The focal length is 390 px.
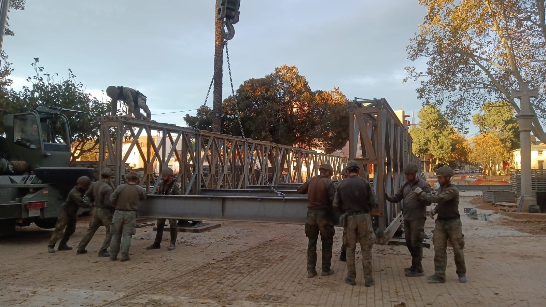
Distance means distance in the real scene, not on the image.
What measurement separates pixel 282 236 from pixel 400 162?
3.74 meters

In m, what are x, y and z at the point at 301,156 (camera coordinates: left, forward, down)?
(-1.36, 18.81, 0.13)

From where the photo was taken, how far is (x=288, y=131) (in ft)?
85.5

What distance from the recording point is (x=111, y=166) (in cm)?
905

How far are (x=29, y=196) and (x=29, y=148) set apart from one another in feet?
7.73

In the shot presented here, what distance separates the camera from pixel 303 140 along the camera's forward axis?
26.5m

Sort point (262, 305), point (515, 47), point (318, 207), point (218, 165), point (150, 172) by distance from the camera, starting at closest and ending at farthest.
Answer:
point (262, 305) → point (318, 207) → point (150, 172) → point (218, 165) → point (515, 47)

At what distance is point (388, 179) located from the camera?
296 inches

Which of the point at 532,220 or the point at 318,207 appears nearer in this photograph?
the point at 318,207

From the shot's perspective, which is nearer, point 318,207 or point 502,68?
point 318,207

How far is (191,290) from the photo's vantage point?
5.55 meters

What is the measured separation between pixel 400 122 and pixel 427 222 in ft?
20.2

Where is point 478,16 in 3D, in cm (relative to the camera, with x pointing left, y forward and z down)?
(-854, 1616, -569)

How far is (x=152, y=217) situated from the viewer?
26.0ft

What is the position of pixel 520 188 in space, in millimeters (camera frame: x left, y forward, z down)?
(-11196, 17578, 1575)

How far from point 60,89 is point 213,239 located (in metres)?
10.6

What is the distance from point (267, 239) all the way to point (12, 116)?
769 cm

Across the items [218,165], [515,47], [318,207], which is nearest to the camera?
[318,207]

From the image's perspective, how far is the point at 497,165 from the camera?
6431cm

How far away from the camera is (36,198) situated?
885 centimetres

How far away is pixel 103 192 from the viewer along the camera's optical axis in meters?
7.88

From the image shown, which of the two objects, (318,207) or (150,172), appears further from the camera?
(150,172)

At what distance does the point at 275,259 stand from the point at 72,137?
37.3ft
